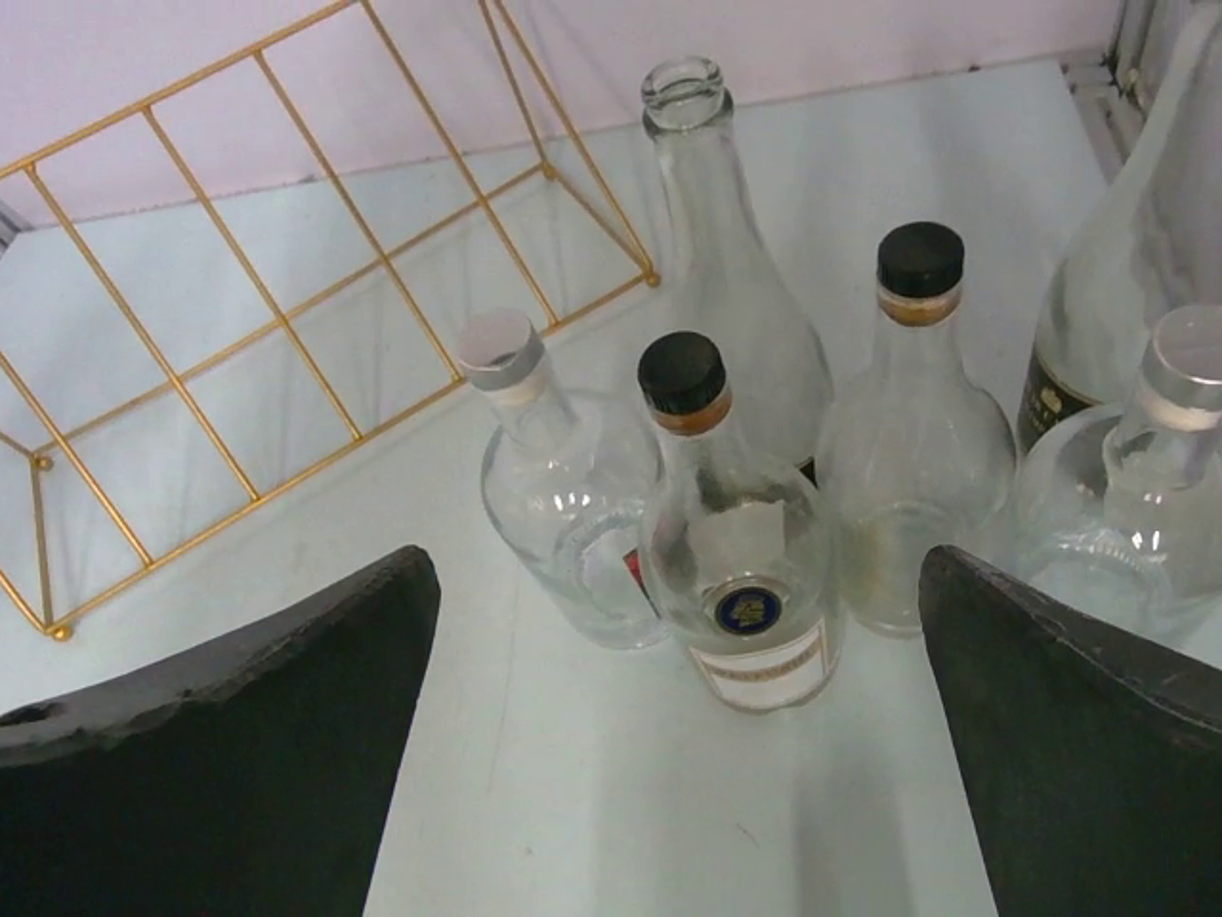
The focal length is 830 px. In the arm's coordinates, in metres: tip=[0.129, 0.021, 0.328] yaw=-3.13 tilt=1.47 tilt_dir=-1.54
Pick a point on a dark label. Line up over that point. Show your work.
Dark label: pixel (751, 606)
Going straight down, the gripper lands at: (817, 843)
Offset right in the picture ≈ -0.009 m
Offset up in the picture ≈ 0.070 m
Picture right, in the arm's axes = (cos(yaw), sin(yaw)) = (cos(-3.13), sin(-3.13)) = (-1.000, -0.012)
Picture up, in the arm's axes = (-sin(yaw), cos(yaw)) = (0.012, -1.000)
Move = offset right × picture right + offset up × picture up = -0.009 × (-1.000, -0.012) + 0.070 × (0.012, -1.000) = (0.010, -0.070) m
Goal = tip + move = (0.129, 0.021) + (0.010, -0.070) = (0.139, -0.049) m
Distance to move = √(0.010² + (-0.070)²) = 0.071 m
Lined up already (within 0.02 m)? 0.071 ≥ 0.02, so no
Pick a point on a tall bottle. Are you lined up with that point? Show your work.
Tall bottle: pixel (1156, 249)
Going straight down, the gripper lands at: (817, 843)
Offset right in the picture ≈ 0.168 m
Offset up in the picture ≈ 0.183 m
Picture right, in the arm's axes = (cos(yaw), sin(yaw)) = (cos(-3.13), sin(-3.13)) = (-1.000, -0.012)
Picture up, in the arm's axes = (-sin(yaw), cos(yaw)) = (0.012, -1.000)
Move = offset right × picture right + offset up × picture up = 0.168 × (-1.000, -0.012) + 0.183 × (0.012, -1.000) = (-0.166, -0.185) m
Goal = tip + move = (0.129, 0.021) + (-0.166, -0.185) = (-0.037, -0.164) m
Distance to move = √((-0.166)² + (-0.185)²) = 0.249 m
Lined up (within 0.02 m)? 0.249 ≥ 0.02, so no
